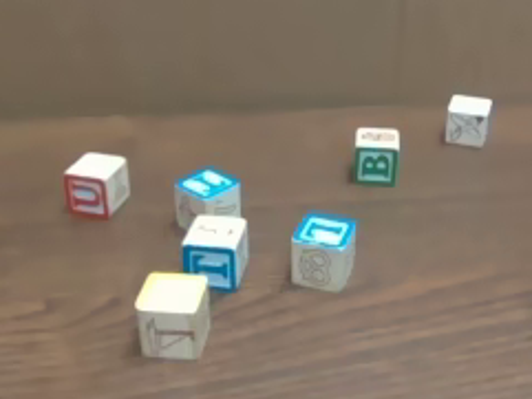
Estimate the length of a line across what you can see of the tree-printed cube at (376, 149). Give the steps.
Real size ≈ 3.9 cm
Edge pixels: (376, 128), (376, 184)
Apparent size = 184 - 128 = 56 px
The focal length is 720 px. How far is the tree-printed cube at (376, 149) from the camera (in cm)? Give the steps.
Depth = focal length · real size / apparent size = 720 · 3.9 / 56 = 50.1 cm
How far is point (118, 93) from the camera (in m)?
0.632
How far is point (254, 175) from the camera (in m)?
0.522
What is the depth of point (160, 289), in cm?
35.0
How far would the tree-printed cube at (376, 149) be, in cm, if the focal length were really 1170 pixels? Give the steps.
Depth = focal length · real size / apparent size = 1170 · 3.9 / 56 = 81.5 cm
